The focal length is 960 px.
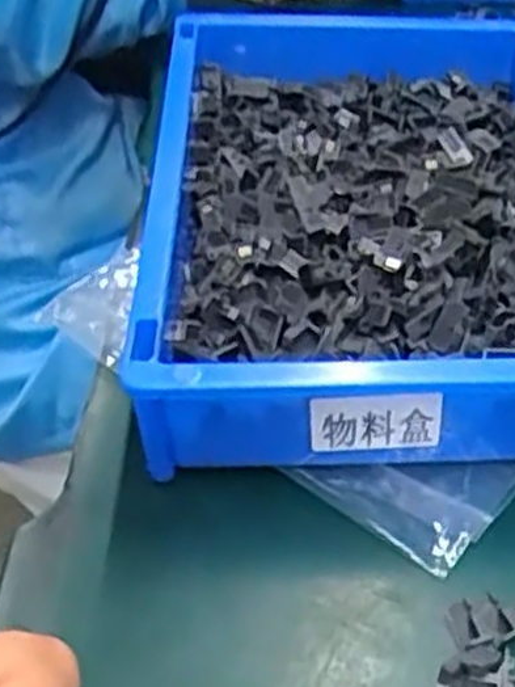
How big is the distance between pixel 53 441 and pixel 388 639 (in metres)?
0.478

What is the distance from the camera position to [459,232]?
0.437m

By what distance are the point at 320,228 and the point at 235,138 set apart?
9.1 cm

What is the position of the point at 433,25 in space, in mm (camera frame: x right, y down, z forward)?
(105, -188, 571)

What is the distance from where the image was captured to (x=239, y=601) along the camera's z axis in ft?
1.161

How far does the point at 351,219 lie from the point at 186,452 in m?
0.143

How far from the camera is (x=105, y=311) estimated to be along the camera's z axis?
46.9cm

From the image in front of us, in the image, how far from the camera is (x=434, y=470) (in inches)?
15.30

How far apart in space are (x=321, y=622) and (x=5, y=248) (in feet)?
1.538

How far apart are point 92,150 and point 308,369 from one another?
1.515 feet

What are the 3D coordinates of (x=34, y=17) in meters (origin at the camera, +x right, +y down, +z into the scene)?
(-0.136, -0.202, 0.631)

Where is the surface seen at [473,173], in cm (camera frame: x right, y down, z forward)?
(11.0, -8.6, 48.0)

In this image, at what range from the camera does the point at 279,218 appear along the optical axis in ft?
1.498

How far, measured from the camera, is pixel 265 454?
1.265 feet

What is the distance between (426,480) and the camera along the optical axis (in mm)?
388

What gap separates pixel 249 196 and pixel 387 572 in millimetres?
202

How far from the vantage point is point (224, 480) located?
389 millimetres

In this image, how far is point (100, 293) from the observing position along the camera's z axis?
0.475 metres
